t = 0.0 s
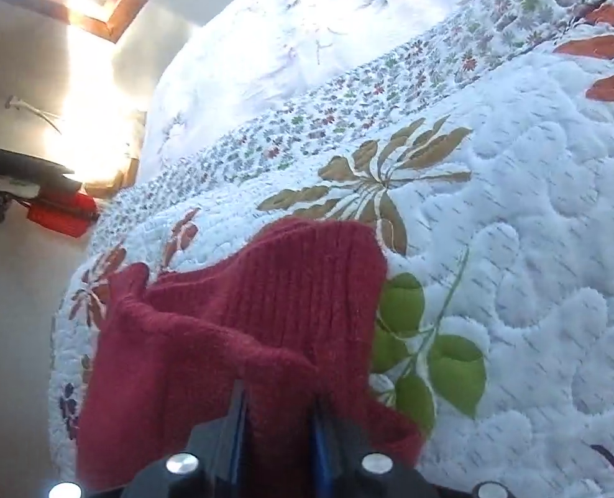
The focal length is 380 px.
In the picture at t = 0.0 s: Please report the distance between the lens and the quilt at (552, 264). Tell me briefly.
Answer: Around 9.8 centimeters.
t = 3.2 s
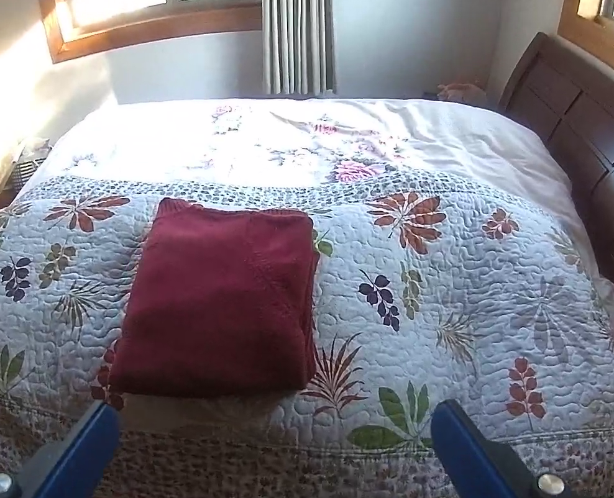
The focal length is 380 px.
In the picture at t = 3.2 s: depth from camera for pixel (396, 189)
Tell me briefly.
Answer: Somewhere near 74.9 centimeters.
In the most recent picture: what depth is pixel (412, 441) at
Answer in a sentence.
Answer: I'd say 43.2 centimeters.
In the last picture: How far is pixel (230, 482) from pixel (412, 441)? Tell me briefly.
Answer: Approximately 24.8 centimeters.
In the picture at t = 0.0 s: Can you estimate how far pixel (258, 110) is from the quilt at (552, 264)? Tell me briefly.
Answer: Looks like 69.5 centimeters.
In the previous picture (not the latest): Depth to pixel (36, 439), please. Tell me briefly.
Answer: About 177.9 centimeters from the camera.
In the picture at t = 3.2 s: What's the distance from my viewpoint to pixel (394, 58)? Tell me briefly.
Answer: Maybe 197.2 centimeters.
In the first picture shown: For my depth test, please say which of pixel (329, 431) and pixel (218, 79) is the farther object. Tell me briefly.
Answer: Pixel (218, 79).
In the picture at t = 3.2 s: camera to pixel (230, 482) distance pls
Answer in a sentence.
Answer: I'd say 43.0 centimeters.
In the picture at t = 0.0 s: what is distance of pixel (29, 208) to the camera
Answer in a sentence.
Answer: It's 192.5 centimeters away.
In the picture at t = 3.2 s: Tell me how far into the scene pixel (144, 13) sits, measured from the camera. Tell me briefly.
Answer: 188.8 centimeters from the camera.
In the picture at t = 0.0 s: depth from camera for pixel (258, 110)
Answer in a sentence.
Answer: Its depth is about 71.4 centimeters.
